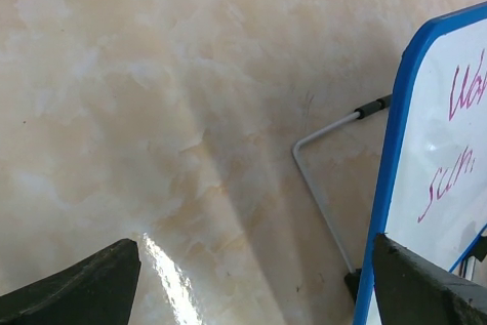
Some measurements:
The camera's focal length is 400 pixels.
How far is the whiteboard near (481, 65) in front of your fingers, counting only the direction they point, in centimetres? Answer: 8.7
Sideways, where's the whiteboard compared to the fingertips, in centimetres? Answer: right by 10.7
